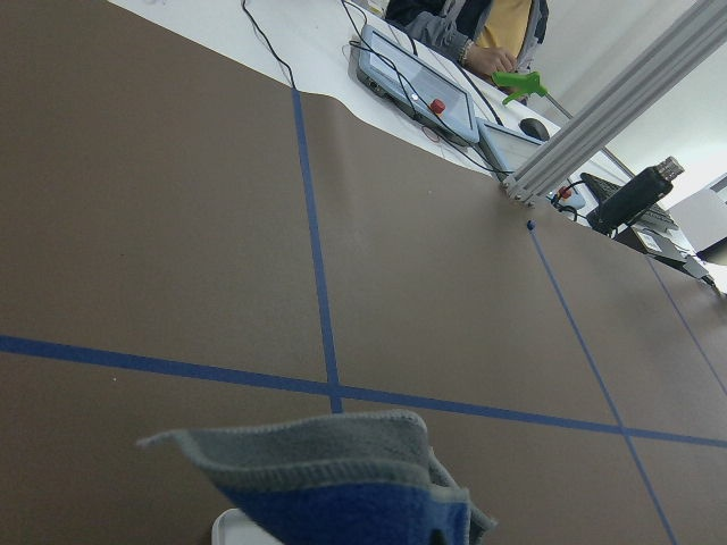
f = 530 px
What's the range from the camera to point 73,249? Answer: 34.9 centimetres
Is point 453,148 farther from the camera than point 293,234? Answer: yep
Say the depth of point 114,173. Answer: 40.6 centimetres
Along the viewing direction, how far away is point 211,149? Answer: 48.8 centimetres
